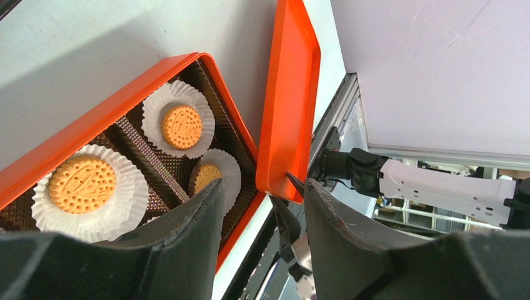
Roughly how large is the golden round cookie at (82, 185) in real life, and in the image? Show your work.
True size ≈ 4.8 cm
Edge pixels: (82, 156), (82, 213)
Size in pixels = 213 − 156 = 57 px
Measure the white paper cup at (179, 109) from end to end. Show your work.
True size ≈ 7.9 cm
Edge pixels: (175, 156), (182, 81)
Size in pixels = √((182 − 175)² + (156 − 81)²) = 75 px
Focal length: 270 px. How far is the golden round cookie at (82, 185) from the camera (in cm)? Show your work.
Distance = focal length × true size / size in pixels = 270 × 4.8 / 57 = 22.7 cm
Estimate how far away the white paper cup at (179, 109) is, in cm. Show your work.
Distance = focal length × true size / size in pixels = 270 × 7.9 / 75 = 28.4 cm
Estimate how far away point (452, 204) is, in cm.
44.1
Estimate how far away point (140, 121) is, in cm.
25.1
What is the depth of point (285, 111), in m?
0.417
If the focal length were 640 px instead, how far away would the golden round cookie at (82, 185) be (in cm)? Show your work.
Distance = focal length × true size / size in pixels = 640 × 4.8 / 57 = 53.9 cm
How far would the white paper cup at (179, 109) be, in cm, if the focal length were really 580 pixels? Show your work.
Distance = focal length × true size / size in pixels = 580 × 7.9 / 75 = 61.1 cm
